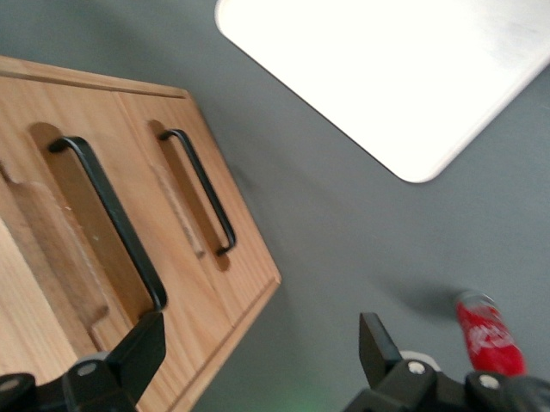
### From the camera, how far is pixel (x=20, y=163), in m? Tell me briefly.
Its depth is about 0.25 meters.

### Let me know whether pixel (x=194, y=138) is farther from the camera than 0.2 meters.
Yes.

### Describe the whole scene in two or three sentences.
A light wooden cabinet with two black handles sits on the left of a plain grey surface. A large white panel with rounded corners is at the top right, and a red item with white lettering is at the lower right. Black gripper parts show along the bottom edge.

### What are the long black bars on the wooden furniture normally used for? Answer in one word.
Pulling

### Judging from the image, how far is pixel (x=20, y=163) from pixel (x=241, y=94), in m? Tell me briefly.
That's roughly 0.32 meters.

